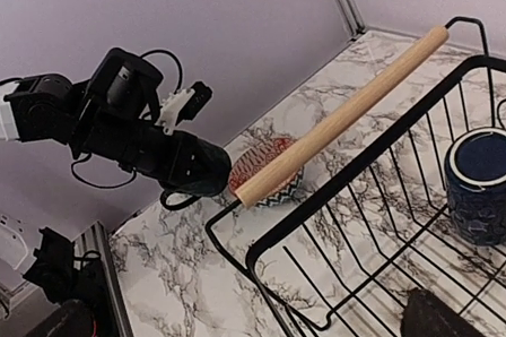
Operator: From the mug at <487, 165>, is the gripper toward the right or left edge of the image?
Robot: Left.
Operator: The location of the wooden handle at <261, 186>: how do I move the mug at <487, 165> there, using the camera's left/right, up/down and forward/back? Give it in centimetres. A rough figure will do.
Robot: 20cm to the left / 1cm down / 0cm forward.
